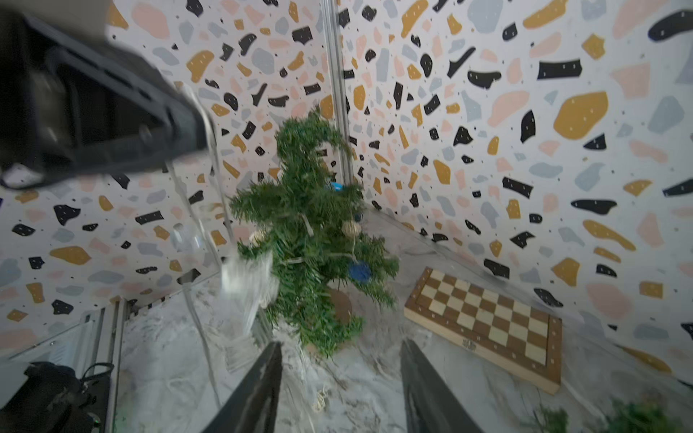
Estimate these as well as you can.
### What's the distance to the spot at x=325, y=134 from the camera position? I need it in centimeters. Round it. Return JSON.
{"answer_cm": 29}

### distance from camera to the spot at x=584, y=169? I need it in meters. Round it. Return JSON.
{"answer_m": 0.38}

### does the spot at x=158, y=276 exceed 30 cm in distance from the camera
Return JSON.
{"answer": true}

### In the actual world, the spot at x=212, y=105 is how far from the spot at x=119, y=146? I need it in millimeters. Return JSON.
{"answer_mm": 599}

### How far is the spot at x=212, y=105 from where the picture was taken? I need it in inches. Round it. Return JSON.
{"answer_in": 24}

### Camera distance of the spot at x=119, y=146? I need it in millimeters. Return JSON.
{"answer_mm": 100}

